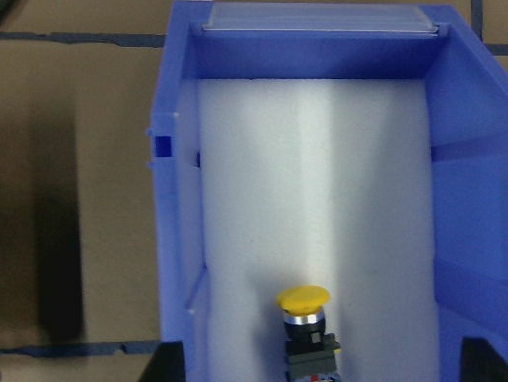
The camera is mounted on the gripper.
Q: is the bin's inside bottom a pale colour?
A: yes, it's whitish
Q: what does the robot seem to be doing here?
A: it seems to be picking up or placing a small toy figure in a blue bin.
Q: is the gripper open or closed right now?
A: it looks open, with its dark fingertips spread wide apart at the bottom of the view.
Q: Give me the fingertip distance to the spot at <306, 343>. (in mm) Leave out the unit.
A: 153
